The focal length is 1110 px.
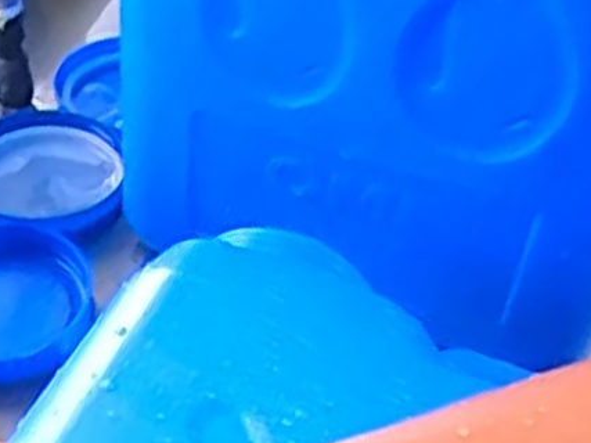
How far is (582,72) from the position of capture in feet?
1.82

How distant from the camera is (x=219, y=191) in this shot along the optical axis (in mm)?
663

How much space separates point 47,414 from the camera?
1.470ft

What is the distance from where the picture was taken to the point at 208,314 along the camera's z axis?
48.2 cm

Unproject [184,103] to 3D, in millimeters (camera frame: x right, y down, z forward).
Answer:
(-64, -67, 641)

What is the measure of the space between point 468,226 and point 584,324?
9.1 cm

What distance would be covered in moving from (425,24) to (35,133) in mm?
357

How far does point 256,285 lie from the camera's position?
508mm

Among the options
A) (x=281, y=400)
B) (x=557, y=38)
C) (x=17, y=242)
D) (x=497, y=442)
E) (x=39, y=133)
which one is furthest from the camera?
(x=39, y=133)

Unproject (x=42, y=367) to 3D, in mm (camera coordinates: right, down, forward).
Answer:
(-156, 89, 664)

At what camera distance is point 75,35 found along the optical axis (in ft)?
3.78

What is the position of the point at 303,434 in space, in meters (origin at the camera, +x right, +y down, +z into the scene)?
(0.003, 0.083, 0.432)

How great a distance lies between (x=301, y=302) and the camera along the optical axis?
49.3 centimetres

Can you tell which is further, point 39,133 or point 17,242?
point 39,133

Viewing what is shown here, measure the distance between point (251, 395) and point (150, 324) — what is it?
0.06 meters

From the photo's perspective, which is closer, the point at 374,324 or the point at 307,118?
the point at 374,324

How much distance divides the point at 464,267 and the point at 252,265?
0.14 metres

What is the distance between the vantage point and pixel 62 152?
2.648 feet

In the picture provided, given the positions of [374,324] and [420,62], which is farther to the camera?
[420,62]

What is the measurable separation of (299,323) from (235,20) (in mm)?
190

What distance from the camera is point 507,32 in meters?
0.54

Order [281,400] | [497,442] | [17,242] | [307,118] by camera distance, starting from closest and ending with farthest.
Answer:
[497,442]
[281,400]
[307,118]
[17,242]

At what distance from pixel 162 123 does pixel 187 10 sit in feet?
0.27
